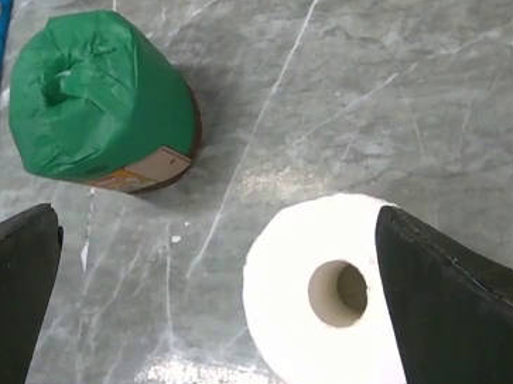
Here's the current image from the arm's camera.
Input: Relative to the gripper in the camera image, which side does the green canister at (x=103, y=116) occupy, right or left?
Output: Left.
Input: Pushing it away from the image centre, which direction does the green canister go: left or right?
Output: Left.
